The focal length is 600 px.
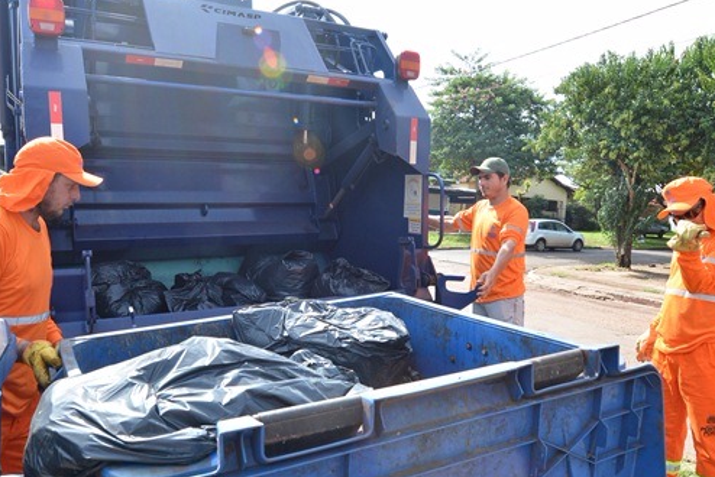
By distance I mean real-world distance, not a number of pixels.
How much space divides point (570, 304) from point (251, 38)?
7598mm

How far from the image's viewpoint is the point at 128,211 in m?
3.92

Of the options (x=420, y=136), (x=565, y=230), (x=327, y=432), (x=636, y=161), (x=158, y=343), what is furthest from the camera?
(x=565, y=230)

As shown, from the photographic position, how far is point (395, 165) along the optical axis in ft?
13.1

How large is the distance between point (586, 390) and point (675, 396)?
4.83 feet

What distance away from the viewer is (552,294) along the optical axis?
10713mm

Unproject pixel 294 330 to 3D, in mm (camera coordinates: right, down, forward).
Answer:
(-226, 329, 2146)

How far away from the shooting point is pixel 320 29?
161 inches

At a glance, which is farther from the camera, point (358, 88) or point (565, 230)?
point (565, 230)

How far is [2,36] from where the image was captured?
3.65 meters

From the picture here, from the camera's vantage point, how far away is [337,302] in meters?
2.63

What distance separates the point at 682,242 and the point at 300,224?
255 cm

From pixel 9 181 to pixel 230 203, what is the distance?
6.61 ft

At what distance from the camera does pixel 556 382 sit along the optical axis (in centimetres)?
170

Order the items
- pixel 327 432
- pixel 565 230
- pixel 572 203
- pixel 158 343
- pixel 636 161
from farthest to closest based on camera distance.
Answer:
1. pixel 572 203
2. pixel 565 230
3. pixel 636 161
4. pixel 158 343
5. pixel 327 432

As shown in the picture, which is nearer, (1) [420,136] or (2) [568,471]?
(2) [568,471]

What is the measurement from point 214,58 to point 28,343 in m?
1.90

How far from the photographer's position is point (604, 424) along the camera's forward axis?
5.82 feet

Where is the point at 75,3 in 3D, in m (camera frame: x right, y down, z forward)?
(-1.70, -1.42, 3.56)

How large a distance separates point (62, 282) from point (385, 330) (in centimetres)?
180

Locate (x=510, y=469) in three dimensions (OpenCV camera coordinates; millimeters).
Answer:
(399, 604, 1584)

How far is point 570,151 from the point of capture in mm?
13739

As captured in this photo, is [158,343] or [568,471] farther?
[158,343]
